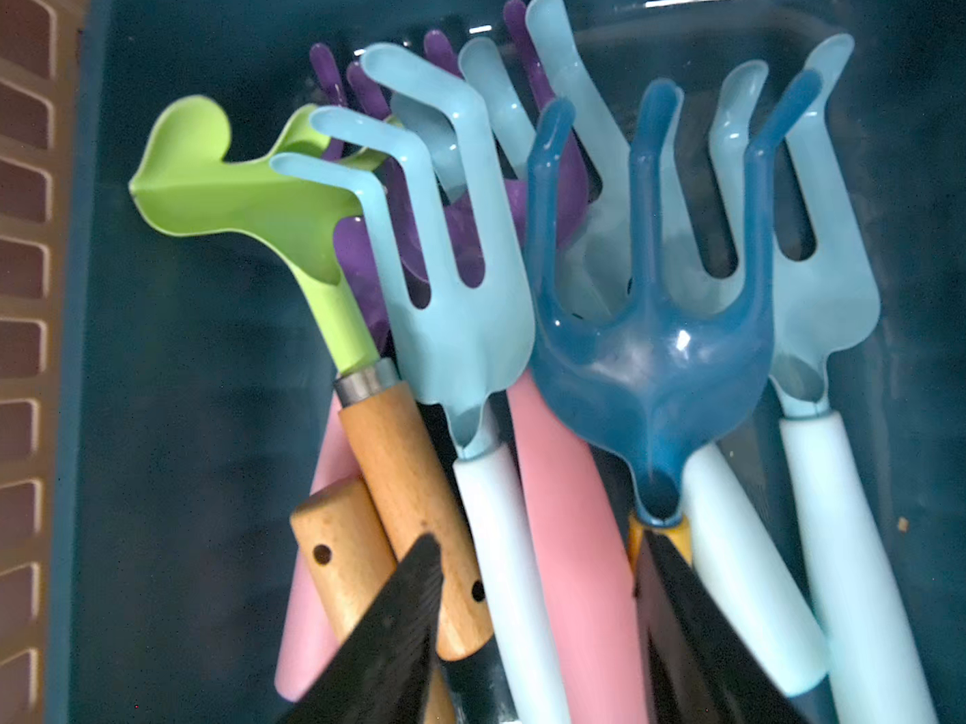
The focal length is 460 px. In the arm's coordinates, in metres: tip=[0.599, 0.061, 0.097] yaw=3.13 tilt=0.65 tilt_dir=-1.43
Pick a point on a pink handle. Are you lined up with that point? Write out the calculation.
Pink handle: pixel (574, 529)
Spot straight below the gripper: (554, 542)
Gap right in the image ≈ 0.005 m
Gap up in the image ≈ 0.003 m
Image right, in the arm's axes = (cos(yaw), sin(yaw)) = (cos(3.13), sin(3.13)) = (-1.000, 0.012)
Image up, in the arm's axes = (-sin(yaw), cos(yaw)) = (-0.012, -1.000)
Move = gap right × image right + gap up × image up = 0.005 × (-1.000, 0.012) + 0.003 × (-0.012, -1.000) = (-0.005, -0.003) m
New position = tip + move = (0.599, 0.061) + (-0.005, -0.003) = (0.594, 0.058) m
Distance to move = √((-0.005)² + (-0.003)²) = 0.006 m
Lined up (within 0.02 m)? 0.006 < 0.02, so yes
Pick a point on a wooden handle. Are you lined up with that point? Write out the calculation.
Wooden handle: pixel (383, 421)
Spot straight below the gripper: (554, 542)
Gap right in the image ≈ -0.052 m
Gap up in the image ≈ 0.026 m
Image right, in the arm's axes = (cos(yaw), sin(yaw)) = (cos(3.13), sin(3.13)) = (-1.000, 0.012)
Image up, in the arm's axes = (-sin(yaw), cos(yaw)) = (-0.012, -1.000)
Move = gap right × image right + gap up × image up = -0.052 × (-1.000, 0.012) + 0.026 × (-0.012, -1.000) = (0.052, -0.027) m
New position = tip + move = (0.599, 0.061) + (0.052, -0.027) = (0.651, 0.034) m
Distance to move = √(0.052² + (-0.027)²) = 0.059 m
Lined up (within 0.02 m)? 0.059 ≥ 0.02, so no
